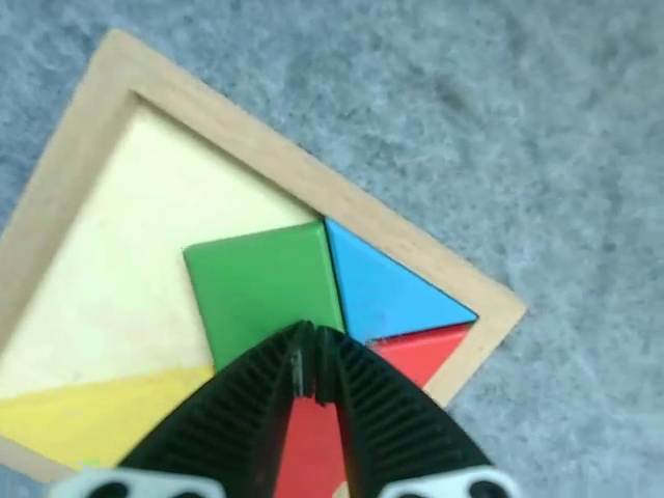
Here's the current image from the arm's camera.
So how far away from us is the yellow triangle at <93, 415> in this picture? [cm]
Roughly 12.5 cm from the viewpoint.
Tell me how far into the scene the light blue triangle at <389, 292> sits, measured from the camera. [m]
Close to 0.120 m.
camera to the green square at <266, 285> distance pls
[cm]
Maybe 11.8 cm.
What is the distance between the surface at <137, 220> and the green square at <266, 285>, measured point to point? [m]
Roughly 0.037 m in a straight line.
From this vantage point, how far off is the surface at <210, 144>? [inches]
It's about 4.5 in away.
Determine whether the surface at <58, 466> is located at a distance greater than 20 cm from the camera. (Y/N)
N
